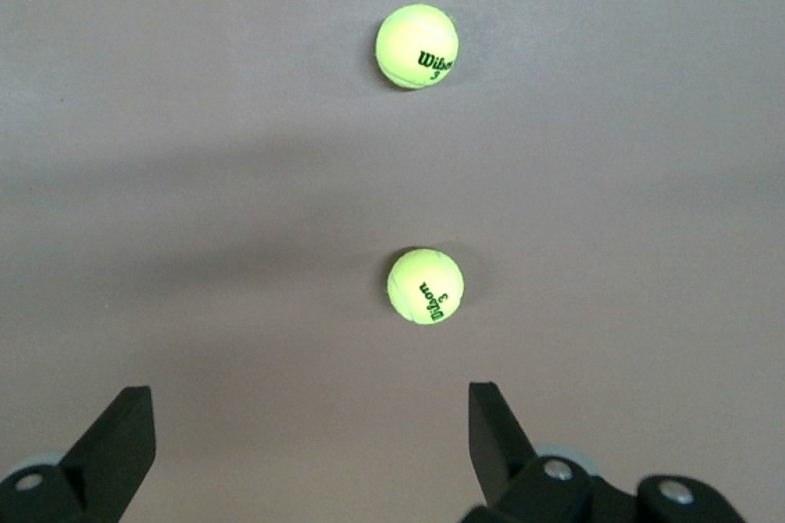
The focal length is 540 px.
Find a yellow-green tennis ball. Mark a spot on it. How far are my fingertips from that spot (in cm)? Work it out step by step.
Where the fingertips would meet: pixel (311, 393), depth: about 16.4 cm
Yellow-green tennis ball: pixel (416, 50), depth: about 41.8 cm
Ahead = object depth - fingertip depth = 41.8 - 16.4 = 25.4 cm
Right of the fingertips: about 6.5 cm
Down from the fingertips: about -17.6 cm
Total distance = sqrt(ahead^2 + right^2 + down^2) = sqrt(25.4^2 + 6.5^2 + (-17.6)^2) = 31.6 cm
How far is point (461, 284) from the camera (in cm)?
48.0
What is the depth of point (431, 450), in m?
0.561
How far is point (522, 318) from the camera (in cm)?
52.9
